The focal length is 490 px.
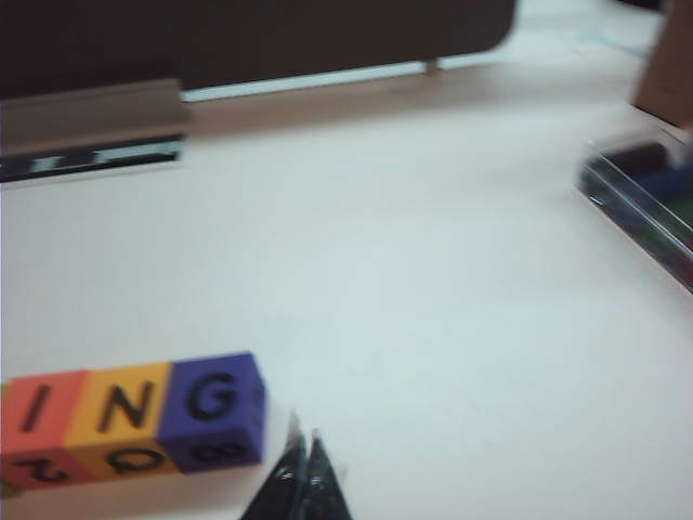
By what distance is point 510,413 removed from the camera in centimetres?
31.7

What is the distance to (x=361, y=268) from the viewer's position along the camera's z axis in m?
0.420

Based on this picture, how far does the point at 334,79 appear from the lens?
678mm

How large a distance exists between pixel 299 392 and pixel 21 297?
0.893 ft

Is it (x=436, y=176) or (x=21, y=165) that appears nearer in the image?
(x=436, y=176)

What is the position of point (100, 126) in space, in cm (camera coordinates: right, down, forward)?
(-31.5, -16.5, 61.7)

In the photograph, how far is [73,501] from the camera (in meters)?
0.299

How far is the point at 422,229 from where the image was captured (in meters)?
0.448

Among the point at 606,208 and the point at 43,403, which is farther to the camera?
the point at 606,208

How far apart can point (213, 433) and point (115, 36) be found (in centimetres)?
50.1

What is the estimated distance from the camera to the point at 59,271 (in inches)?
17.62

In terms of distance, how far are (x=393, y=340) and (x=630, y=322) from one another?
172mm

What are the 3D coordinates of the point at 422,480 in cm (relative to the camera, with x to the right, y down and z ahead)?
(4.1, 13.1, 29.1)

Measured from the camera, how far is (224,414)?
10.93 inches

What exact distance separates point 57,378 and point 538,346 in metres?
0.316

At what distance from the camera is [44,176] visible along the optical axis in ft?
1.851

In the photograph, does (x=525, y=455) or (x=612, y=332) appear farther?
(x=612, y=332)

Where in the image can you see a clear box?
(639, 205)
